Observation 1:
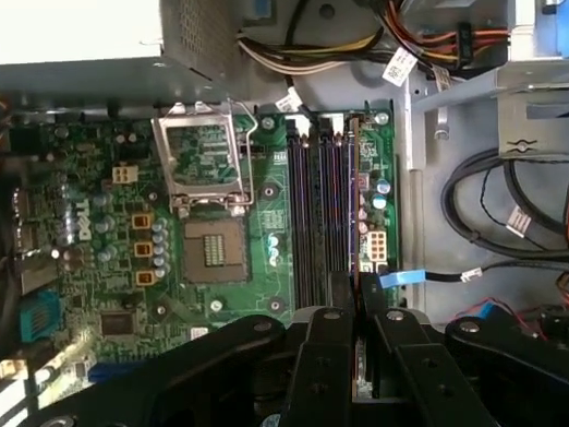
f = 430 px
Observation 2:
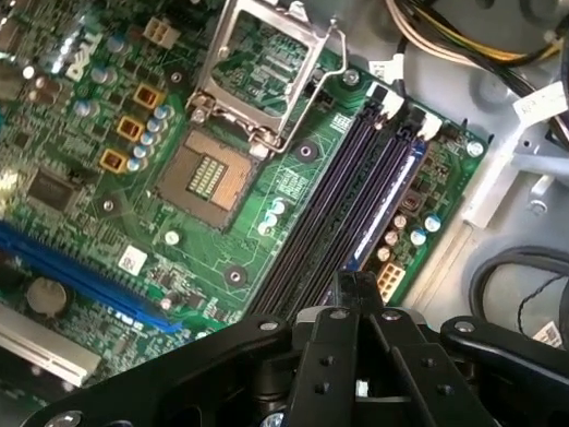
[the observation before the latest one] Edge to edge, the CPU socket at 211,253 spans 0.039 meters.
